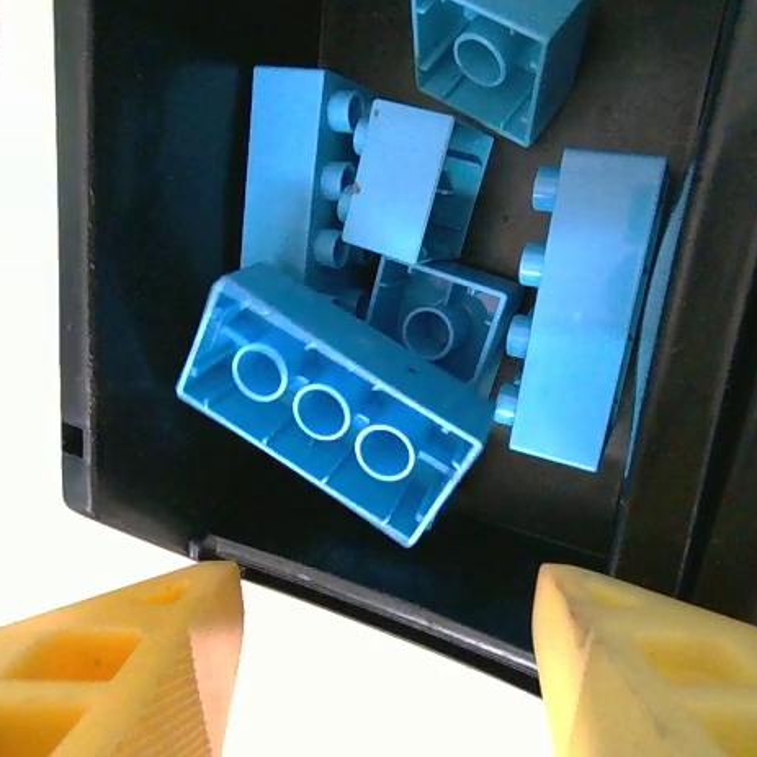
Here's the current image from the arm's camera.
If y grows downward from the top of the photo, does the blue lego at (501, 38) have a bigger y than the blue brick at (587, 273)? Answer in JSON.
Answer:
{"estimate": "no"}
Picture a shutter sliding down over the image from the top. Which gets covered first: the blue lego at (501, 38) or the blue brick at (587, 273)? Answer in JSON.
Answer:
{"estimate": "the blue lego"}
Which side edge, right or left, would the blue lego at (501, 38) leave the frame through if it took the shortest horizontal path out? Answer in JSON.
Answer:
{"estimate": "right"}
